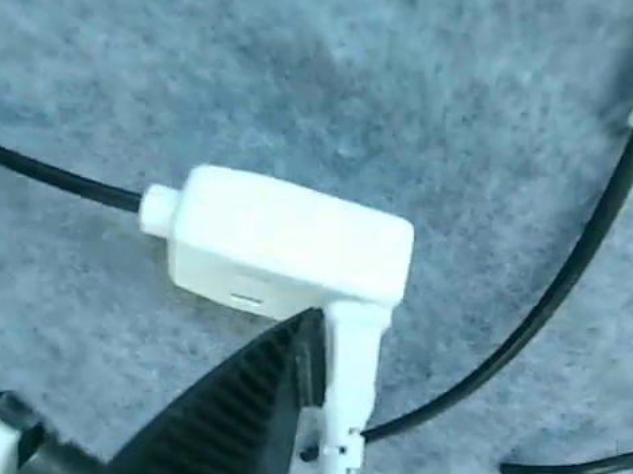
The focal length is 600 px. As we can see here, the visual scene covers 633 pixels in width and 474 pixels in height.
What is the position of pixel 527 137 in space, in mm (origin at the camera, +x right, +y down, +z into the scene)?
(48, -23, 133)

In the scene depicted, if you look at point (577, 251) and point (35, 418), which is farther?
point (35, 418)

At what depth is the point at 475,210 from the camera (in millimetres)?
141

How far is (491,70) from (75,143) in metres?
0.09

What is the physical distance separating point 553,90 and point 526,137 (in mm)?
12

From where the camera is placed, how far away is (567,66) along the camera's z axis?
0.13m

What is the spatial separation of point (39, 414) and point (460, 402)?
0.11 metres

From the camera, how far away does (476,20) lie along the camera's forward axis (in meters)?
0.12

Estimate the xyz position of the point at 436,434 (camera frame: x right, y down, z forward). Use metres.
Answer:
(0.033, 0.055, 0.167)

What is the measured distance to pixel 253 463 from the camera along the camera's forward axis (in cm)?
9.1

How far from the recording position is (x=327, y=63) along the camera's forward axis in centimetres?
13.1

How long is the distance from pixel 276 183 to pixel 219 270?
0.02 meters

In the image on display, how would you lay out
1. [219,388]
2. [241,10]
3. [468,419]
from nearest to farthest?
[219,388]
[241,10]
[468,419]

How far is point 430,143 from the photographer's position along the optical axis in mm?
136

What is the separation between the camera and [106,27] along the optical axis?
13.2cm

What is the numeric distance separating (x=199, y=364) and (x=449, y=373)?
2.60 inches

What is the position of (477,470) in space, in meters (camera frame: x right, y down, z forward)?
(0.046, 0.066, 0.171)

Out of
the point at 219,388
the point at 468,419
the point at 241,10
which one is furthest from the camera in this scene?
the point at 468,419

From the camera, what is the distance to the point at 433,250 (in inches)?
5.77

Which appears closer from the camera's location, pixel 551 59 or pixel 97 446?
pixel 551 59

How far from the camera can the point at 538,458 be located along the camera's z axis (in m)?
0.17

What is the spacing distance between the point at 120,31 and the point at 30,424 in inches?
4.33

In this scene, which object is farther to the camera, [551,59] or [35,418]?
[35,418]
